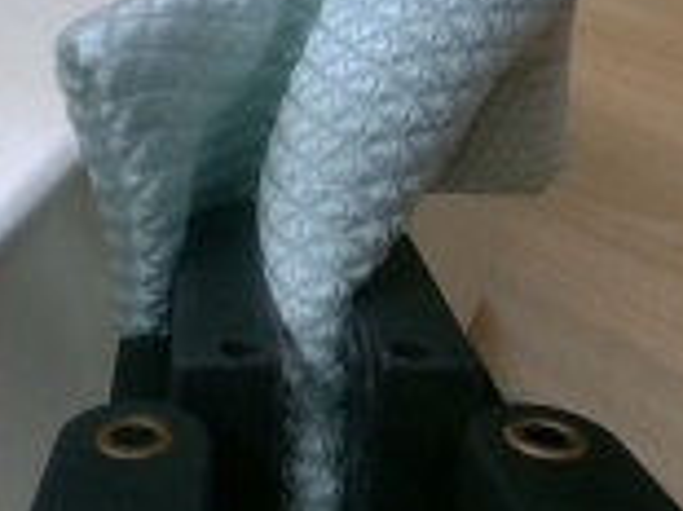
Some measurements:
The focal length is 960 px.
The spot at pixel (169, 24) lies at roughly 0.091 metres from the camera.
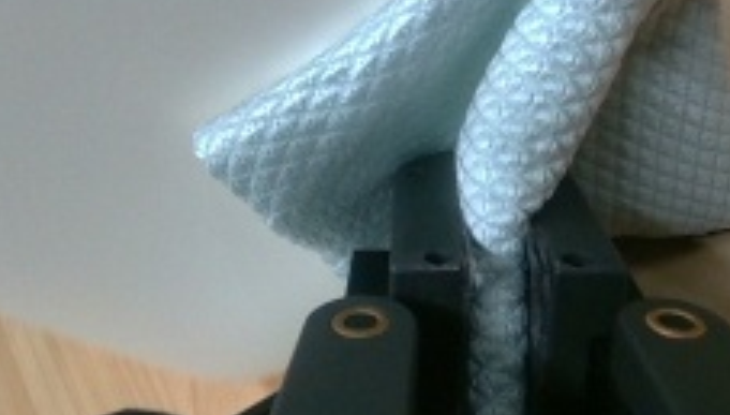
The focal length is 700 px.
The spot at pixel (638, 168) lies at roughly 0.098 metres from the camera.
